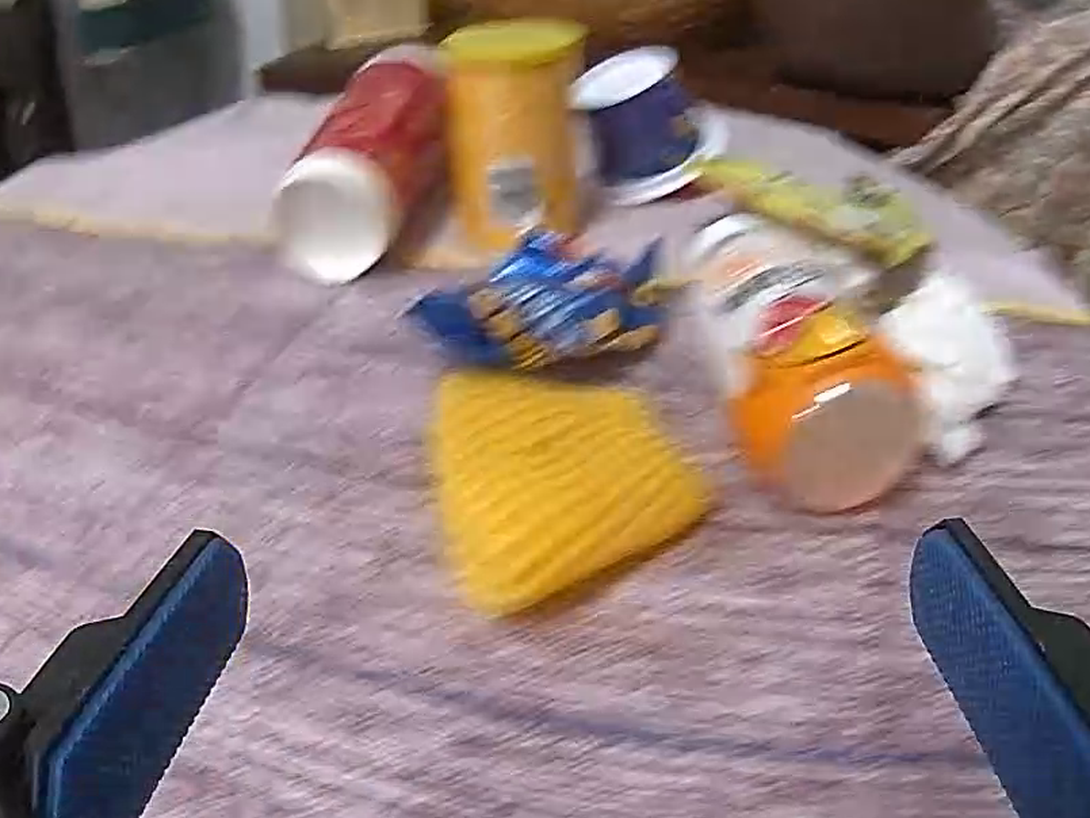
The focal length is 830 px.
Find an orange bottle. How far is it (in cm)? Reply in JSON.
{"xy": [814, 398], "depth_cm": 23.6}
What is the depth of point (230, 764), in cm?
17.7
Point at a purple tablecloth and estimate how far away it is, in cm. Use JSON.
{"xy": [198, 473], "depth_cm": 27.9}
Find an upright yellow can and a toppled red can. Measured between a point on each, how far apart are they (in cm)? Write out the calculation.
Upright yellow can: at (512, 148), depth ≈ 40.5 cm
Toppled red can: at (360, 182), depth ≈ 38.7 cm
Difference in the image plane ≈ 7.4 cm
Depth difference = 40.5 - 38.7 = 1.8 cm
Straight-line distance = √(difference in the image plane² + depth difference²) = √(7.4² + 1.8²) = 7.6 cm
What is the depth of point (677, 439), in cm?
29.8
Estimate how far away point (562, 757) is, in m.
0.185
